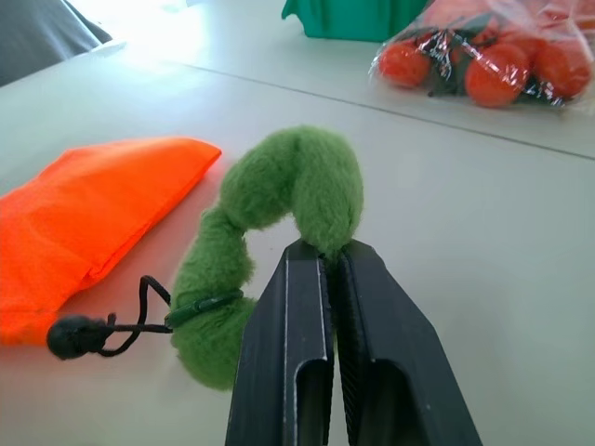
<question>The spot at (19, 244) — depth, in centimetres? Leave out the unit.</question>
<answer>20.2</answer>
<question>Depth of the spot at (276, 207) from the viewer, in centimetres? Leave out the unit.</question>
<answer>10.0</answer>
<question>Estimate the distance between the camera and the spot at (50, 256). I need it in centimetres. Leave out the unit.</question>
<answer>19.9</answer>
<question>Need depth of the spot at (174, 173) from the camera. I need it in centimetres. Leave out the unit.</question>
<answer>25.2</answer>
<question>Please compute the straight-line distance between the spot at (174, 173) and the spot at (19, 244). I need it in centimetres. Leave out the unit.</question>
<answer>9.8</answer>
